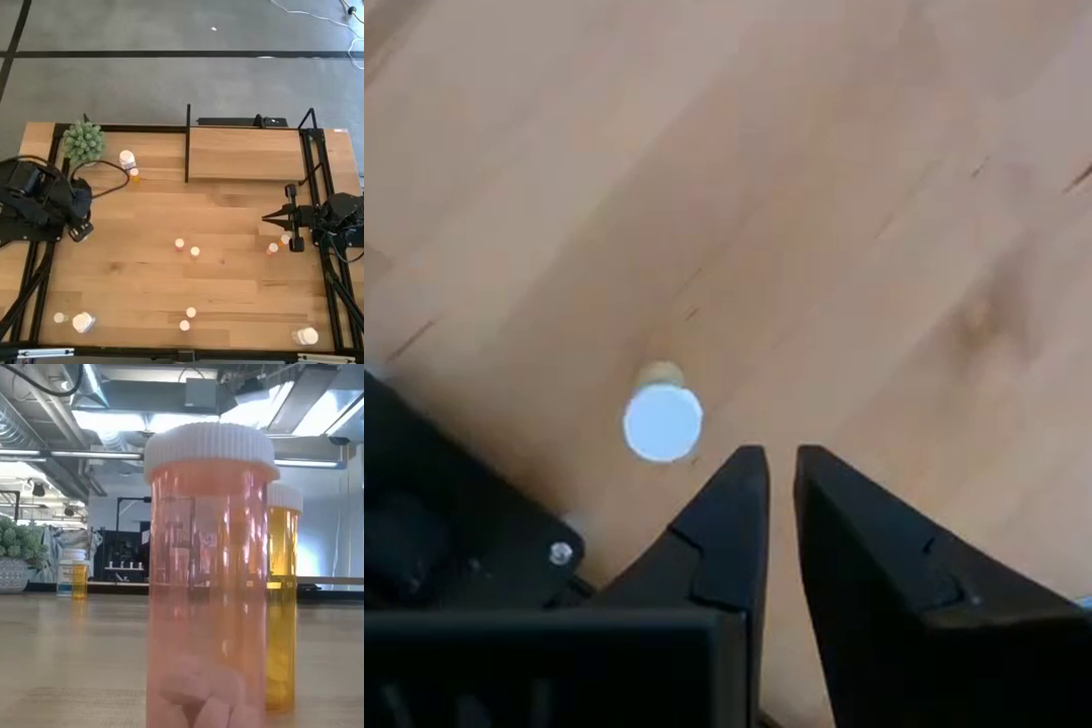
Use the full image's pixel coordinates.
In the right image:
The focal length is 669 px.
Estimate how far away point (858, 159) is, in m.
0.273
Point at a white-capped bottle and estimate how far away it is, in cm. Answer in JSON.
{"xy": [663, 422], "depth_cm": 21.9}
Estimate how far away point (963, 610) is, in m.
0.058
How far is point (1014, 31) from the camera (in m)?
0.272
